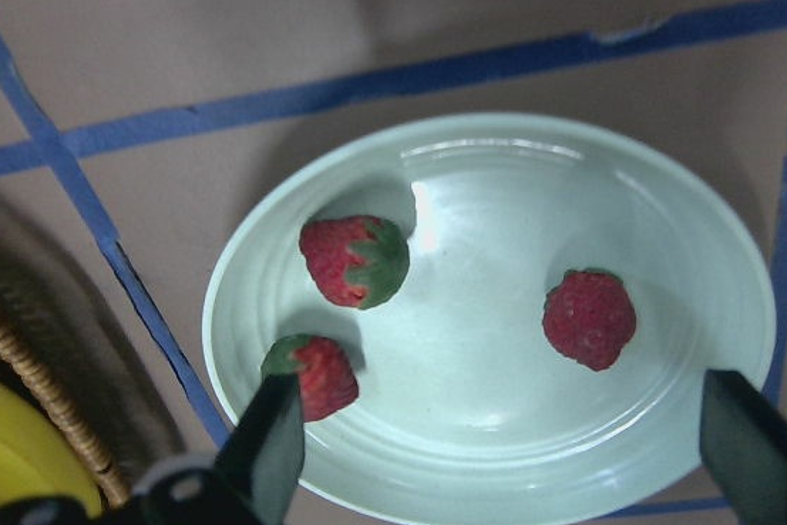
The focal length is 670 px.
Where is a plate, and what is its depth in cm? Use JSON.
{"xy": [483, 397], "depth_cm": 27.0}
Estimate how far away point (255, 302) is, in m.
0.233
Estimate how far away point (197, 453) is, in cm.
30.1
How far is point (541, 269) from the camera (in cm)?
23.3
